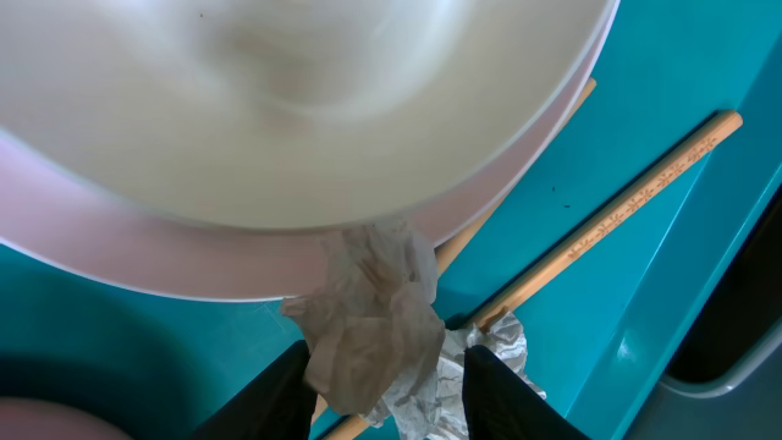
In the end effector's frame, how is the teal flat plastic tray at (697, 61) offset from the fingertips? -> Right 100 millimeters, up 62 millimeters and forward 67 millimeters
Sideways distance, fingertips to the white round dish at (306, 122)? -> Left 24 millimeters
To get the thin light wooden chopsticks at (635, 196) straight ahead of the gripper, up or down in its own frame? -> Up
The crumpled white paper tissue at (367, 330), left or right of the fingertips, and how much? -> Left 4 millimeters
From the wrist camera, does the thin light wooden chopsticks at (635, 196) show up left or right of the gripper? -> Right
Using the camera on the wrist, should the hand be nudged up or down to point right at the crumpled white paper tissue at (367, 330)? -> Up
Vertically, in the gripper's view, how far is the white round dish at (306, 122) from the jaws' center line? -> Up 48 millimeters
